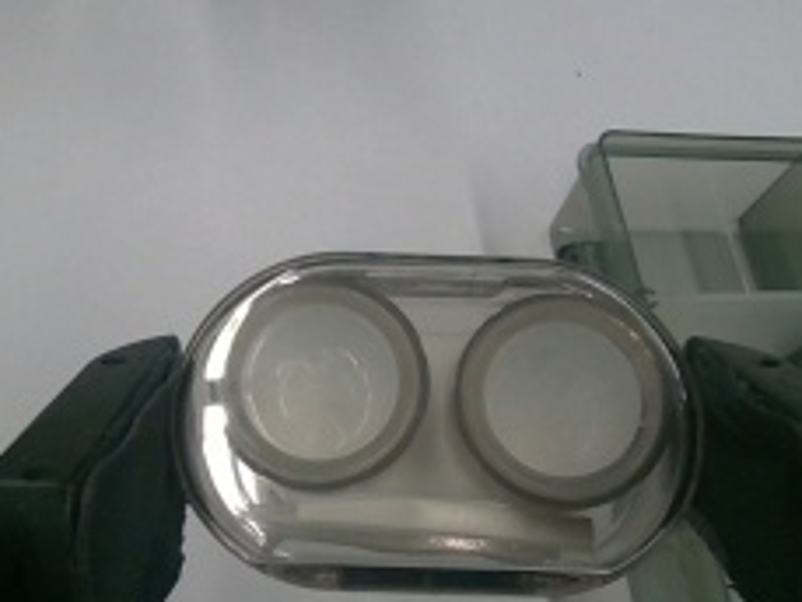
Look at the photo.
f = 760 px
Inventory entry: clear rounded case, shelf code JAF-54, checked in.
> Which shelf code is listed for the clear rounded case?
JAF-54
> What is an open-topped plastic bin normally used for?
It is normally used for holding or storing things.
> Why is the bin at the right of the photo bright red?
The bin at the right is not red; it is a see-through greenish color.
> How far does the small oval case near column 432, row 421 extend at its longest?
0.052 meters
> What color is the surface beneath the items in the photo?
White or light grey
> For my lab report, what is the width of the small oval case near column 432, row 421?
0.035 meters
